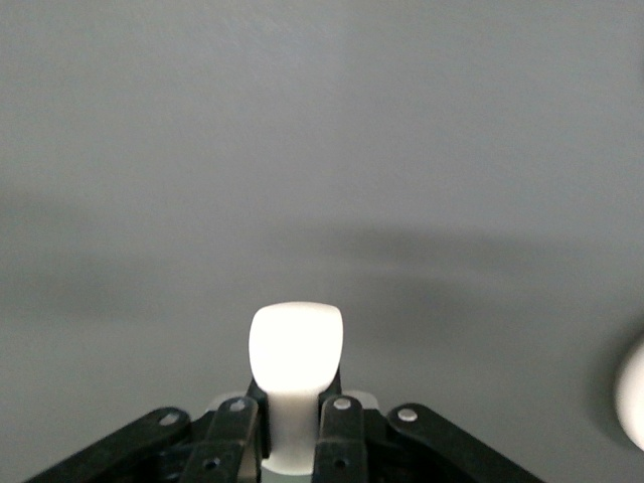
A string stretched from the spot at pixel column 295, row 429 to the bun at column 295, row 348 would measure 2.6 centimetres.
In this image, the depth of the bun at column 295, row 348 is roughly 13.5 centimetres.
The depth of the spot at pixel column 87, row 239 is 37.4 centimetres.
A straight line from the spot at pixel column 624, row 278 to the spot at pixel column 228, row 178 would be 39.6 centimetres long.
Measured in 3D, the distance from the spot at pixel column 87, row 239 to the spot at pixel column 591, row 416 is 56.6 centimetres.
